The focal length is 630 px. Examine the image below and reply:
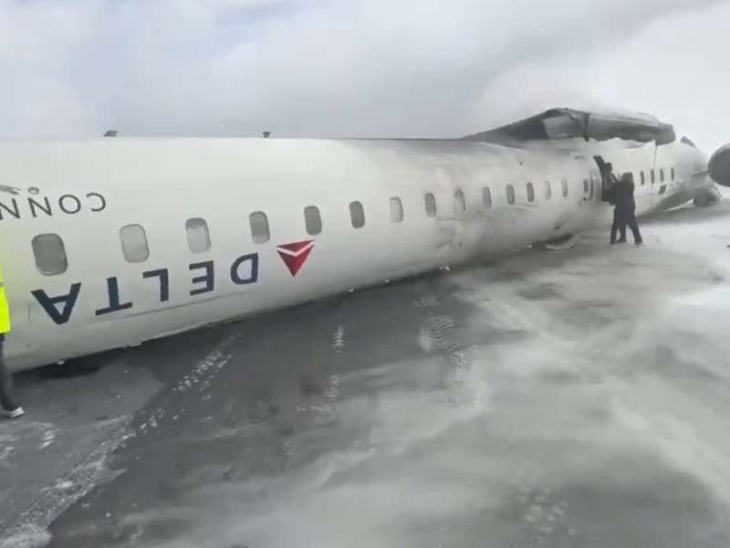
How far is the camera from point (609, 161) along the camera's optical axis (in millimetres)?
13734

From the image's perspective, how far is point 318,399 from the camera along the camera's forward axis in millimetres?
5902

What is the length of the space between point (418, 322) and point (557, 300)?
7.11 feet

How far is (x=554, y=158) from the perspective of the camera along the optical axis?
1235 cm

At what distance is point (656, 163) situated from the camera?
15023 millimetres

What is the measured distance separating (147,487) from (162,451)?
0.52 m

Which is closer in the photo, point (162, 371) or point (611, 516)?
point (611, 516)

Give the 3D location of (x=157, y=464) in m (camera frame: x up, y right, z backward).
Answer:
(-1.47, -1.60, -4.89)

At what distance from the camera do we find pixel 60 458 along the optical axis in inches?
199

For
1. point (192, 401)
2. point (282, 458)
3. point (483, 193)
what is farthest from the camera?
point (483, 193)

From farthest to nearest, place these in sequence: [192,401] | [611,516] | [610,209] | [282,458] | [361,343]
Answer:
[610,209] → [361,343] → [192,401] → [282,458] → [611,516]

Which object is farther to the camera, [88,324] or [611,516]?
[88,324]

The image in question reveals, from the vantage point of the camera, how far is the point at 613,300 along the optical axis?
28.3 ft

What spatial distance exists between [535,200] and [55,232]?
816 centimetres

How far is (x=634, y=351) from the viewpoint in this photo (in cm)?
664

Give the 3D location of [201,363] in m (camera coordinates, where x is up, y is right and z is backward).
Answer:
(-0.98, -1.78, -6.89)

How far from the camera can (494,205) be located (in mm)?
10484

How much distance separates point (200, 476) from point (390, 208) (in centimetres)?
494

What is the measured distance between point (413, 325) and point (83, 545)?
4.76 meters

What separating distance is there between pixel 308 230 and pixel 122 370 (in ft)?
8.73

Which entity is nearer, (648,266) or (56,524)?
(56,524)

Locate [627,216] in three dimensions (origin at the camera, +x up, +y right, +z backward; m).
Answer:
(1.16, 5.34, -12.92)

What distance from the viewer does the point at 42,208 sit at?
19.4 feet
